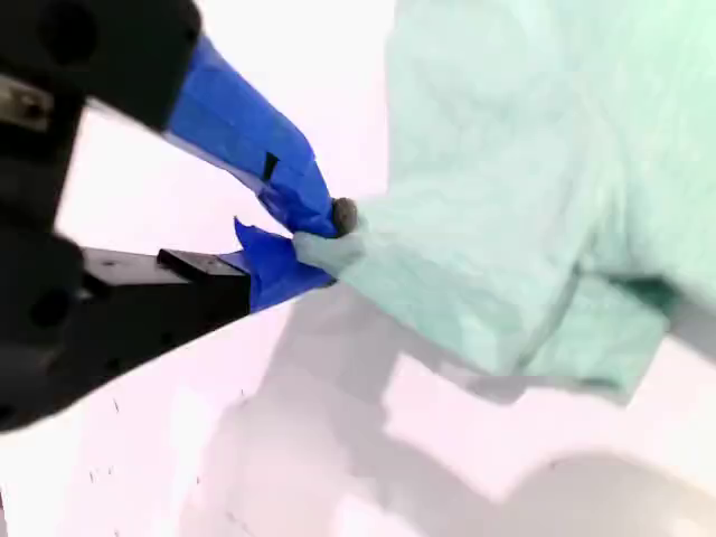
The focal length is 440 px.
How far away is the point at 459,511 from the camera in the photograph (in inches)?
6.04

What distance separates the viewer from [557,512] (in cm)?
14.1

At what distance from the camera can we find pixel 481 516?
0.492ft

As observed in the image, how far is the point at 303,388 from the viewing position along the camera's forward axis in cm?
18.8
